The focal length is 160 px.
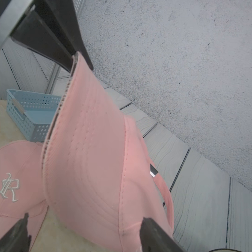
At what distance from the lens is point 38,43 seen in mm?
105

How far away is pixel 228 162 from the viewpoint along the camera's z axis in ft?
1.778

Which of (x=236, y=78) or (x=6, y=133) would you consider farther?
(x=236, y=78)

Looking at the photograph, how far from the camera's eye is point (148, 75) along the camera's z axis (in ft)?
2.043

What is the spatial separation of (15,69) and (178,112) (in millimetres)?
655

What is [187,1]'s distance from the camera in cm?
55.8

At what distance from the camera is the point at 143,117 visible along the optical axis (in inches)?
24.37

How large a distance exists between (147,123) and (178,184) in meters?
0.211

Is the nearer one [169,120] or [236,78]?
[236,78]

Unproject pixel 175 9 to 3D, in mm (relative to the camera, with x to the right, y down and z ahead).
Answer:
(147, -350, 573)

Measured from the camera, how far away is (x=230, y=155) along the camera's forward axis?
539 millimetres

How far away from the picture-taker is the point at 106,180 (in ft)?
0.444

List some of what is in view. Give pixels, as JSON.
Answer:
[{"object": "brim", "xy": [96, 165]}]

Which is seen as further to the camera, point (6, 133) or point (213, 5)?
point (213, 5)

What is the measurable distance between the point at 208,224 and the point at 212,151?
7.81 inches

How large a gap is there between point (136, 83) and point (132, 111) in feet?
0.350

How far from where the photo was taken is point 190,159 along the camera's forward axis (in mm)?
549

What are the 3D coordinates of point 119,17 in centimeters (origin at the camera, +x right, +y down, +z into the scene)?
(-3.4, -39.7, 64.0)
